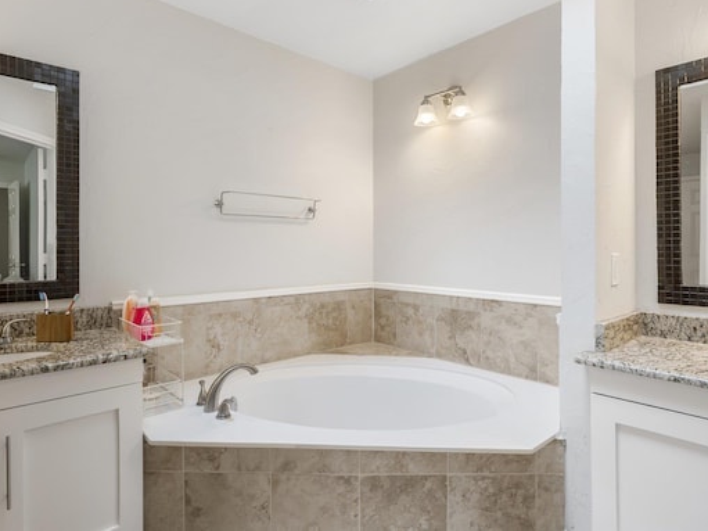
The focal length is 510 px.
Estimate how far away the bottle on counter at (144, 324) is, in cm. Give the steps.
Opposite edges: (140, 302), (145, 341)
Real span ≈ 17.2 cm
Apparent span = √((145 - 140)² + (341 - 302)²) = 39 px
Depth = focal length · real span / apparent span = 510 · 17.2 / 39 = 224.9 cm
